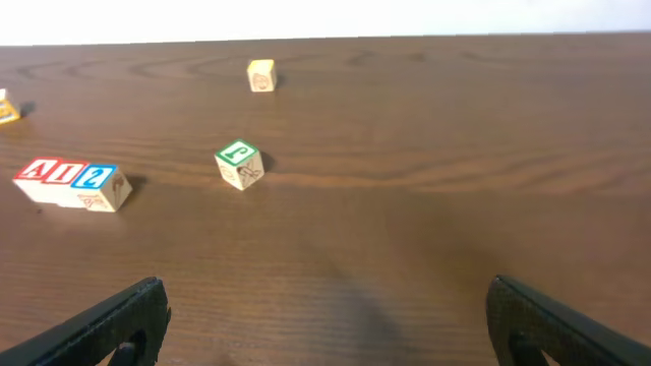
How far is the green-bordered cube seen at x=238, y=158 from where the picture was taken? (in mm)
291 millimeters.
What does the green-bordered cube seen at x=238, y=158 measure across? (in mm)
41 millimeters.
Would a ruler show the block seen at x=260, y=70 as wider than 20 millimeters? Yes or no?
Yes.
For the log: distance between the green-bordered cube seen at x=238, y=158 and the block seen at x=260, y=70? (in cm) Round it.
17 centimeters.
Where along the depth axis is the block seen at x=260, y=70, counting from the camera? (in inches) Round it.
16 inches.
